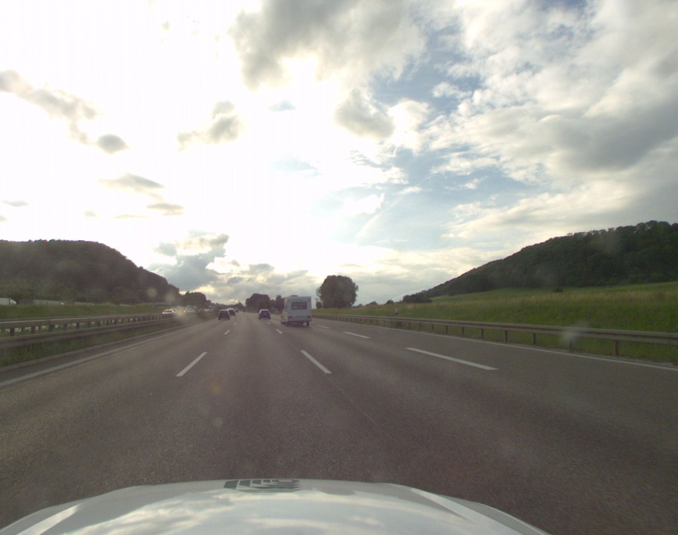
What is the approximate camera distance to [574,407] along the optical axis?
7.20 meters

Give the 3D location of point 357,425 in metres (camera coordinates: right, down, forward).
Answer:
(0.18, 1.98, 5.84)

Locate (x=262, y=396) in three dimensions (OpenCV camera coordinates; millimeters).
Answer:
(-1347, 2182, 7663)

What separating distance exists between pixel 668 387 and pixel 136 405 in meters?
9.16

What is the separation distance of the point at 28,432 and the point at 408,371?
26.0 feet

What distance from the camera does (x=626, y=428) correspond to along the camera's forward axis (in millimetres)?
6083

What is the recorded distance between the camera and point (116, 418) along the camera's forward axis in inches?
230

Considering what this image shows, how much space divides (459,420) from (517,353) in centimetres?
959

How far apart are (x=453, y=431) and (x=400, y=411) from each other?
3.51ft

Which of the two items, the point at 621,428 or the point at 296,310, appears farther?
the point at 296,310

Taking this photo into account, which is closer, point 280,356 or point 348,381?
point 348,381

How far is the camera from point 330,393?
26.4 feet

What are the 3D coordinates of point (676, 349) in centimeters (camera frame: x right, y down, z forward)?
(961, 246, 1548)

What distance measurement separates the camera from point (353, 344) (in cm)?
1900

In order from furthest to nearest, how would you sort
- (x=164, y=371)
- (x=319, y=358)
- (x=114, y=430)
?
1. (x=319, y=358)
2. (x=164, y=371)
3. (x=114, y=430)

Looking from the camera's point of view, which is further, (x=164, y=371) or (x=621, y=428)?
(x=164, y=371)

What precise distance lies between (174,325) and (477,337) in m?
24.9

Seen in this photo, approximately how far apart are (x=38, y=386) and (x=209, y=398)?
165 inches

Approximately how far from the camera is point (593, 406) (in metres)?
7.29

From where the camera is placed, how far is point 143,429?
5331 mm

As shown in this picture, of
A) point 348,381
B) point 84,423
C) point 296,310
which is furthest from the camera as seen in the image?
point 296,310

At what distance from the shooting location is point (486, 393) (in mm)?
8214

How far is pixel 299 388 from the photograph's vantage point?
848 centimetres
